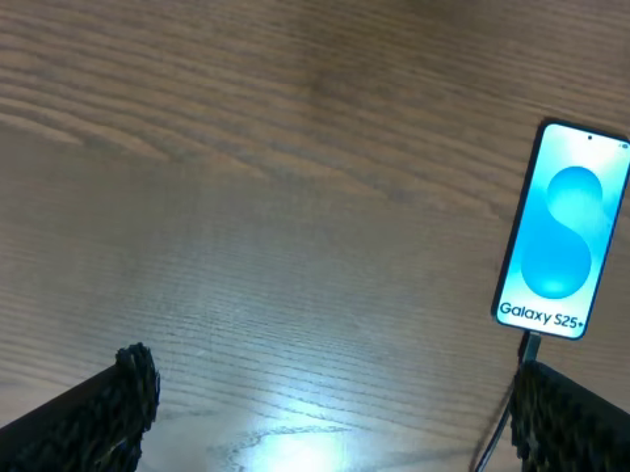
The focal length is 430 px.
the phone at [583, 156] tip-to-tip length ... 15.8 centimetres.
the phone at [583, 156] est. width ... 7.5 centimetres.
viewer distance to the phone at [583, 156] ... 31.6 centimetres.
